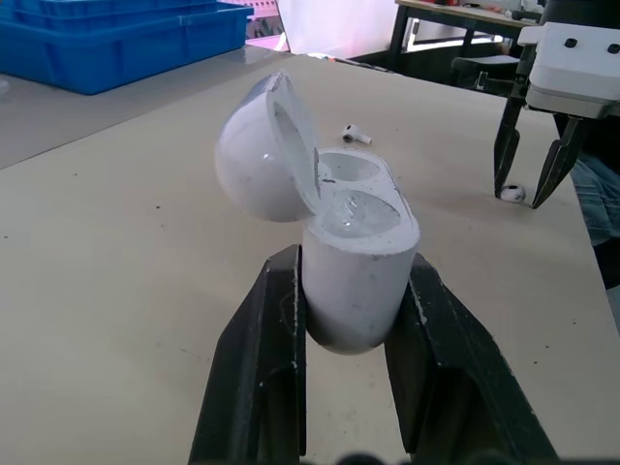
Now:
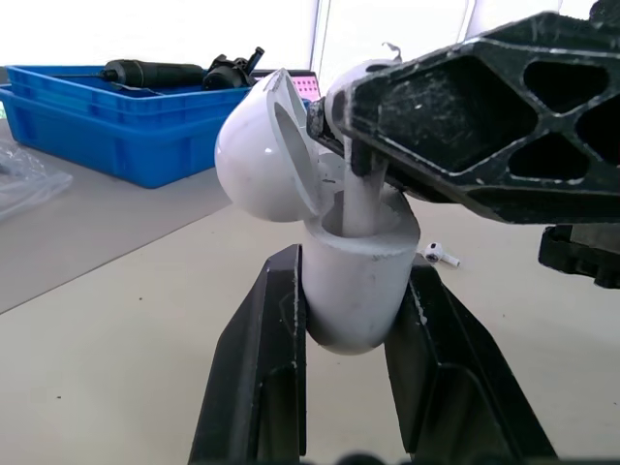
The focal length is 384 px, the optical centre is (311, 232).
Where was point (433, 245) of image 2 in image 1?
[349, 127]
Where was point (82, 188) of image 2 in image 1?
[22, 96]
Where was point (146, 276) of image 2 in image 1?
[83, 159]
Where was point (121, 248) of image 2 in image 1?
[60, 140]
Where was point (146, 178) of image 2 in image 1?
[84, 84]
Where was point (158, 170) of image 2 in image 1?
[94, 75]
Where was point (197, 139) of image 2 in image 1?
[131, 46]
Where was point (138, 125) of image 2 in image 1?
[65, 29]
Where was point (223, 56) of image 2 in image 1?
out of view
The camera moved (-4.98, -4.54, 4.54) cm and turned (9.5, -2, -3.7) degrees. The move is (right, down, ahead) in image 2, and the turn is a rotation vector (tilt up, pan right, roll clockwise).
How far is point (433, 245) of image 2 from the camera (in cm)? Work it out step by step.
Match in image 1: (349, 127)
Lens distortion: small
Corrected for the turn = (349, 127) rotated by (-9.5, 2, 3.7) degrees = (366, 196)
Disparity in x = 366 - 433 = -67 px
Pixels from centre = 366 - 311 = 55 px
Depth = (focal length * move right - pixels from centre * move ahead) / disparity = (384 * (-4.98) - 55 * 4.54) / (-67) = (-1912.32 - 249.7) / (-67) = -2162.02 / (-67) = 32.3 cm
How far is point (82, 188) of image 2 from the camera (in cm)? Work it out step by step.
Match in image 1: (22, 96)
Lens distortion: too large to triangulate
Estimated depth ~ 34.7 cm
